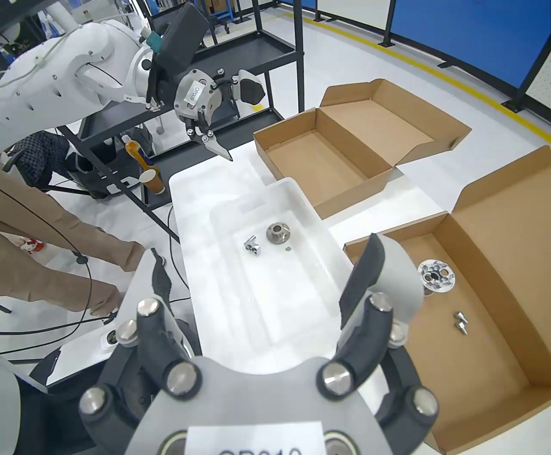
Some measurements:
[request] how much behind the spot at pixel (x=289, y=134) is the spot at pixel (x=359, y=27)
[reply] 162.9 centimeters
[request] Check which of the spot at pixel (x=104, y=78) and the paper cup @ (x=150, y=179) is farther from the camera.
[reply] The paper cup @ (x=150, y=179)
[request] Along the viewing direction, how far away is the spot at pixel (x=348, y=185)?
[reply] 52.0 centimeters
